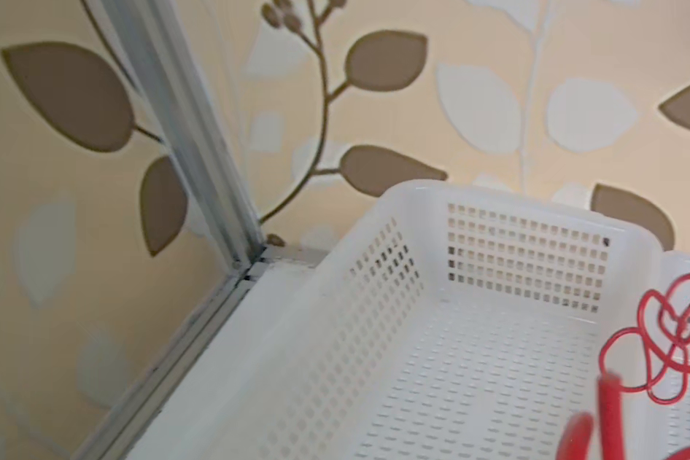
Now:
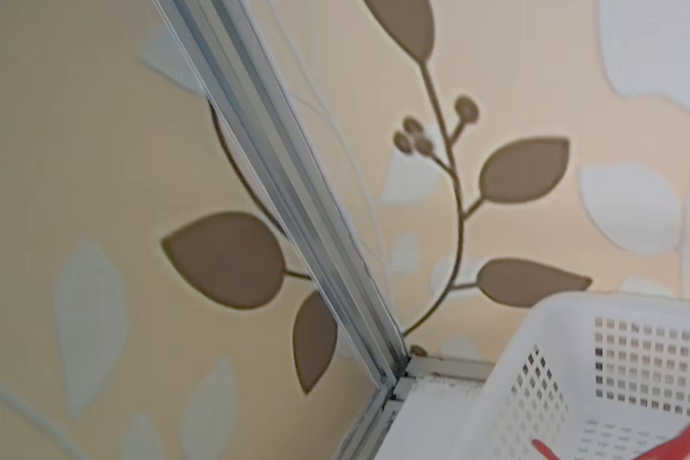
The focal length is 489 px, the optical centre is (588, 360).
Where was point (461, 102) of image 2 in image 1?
out of view
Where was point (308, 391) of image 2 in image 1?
[154, 253]
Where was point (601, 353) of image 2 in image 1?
[453, 238]
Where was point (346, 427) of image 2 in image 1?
[194, 303]
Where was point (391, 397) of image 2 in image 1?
[244, 278]
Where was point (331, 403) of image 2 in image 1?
[179, 276]
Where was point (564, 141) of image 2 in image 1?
[423, 38]
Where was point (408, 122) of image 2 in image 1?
out of view
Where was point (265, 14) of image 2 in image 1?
out of view
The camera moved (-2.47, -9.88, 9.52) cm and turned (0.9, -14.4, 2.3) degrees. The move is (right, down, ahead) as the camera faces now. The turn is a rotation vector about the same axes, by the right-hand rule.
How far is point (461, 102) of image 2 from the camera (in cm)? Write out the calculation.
Match in image 1: out of view, so can't triangulate
Depth ≈ 33.4 cm
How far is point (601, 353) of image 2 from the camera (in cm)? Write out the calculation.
Match in image 1: (453, 238)
Lens distortion: small, but non-square pixels can throw off triangulation
Depth ≈ 41.7 cm
